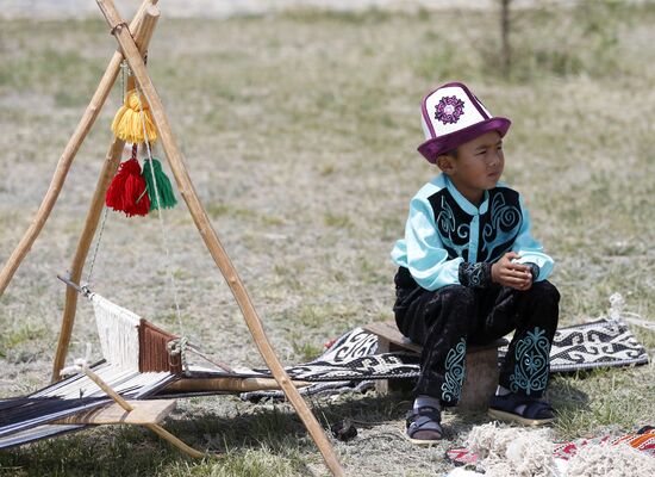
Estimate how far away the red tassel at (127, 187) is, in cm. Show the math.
Endpoints: (131, 157), (131, 216)
Real span ~ 21.4 cm
Span in pixels = 216 - 157 = 59 px
Focal length ~ 2200 px
Distance from the camera = focal length * real span / span in pixels = 2200 * 21.4 / 59 = 798.0 cm
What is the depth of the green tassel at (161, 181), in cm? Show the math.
Endpoints: (153, 158), (163, 209)
Real span ~ 18.8 cm
Span in pixels = sqrt((163 - 153)**2 + (209 - 158)**2) = 52 px
Distance from the camera = focal length * real span / span in pixels = 2200 * 18.8 / 52 = 795.4 cm
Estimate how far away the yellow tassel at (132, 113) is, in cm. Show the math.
Endpoints: (134, 89), (135, 144)
Real span ~ 19.0 cm
Span in pixels = sqrt((135 - 134)**2 + (144 - 89)**2) = 55 px
Distance from the camera = focal length * real span / span in pixels = 2200 * 19.0 / 55 = 760.0 cm
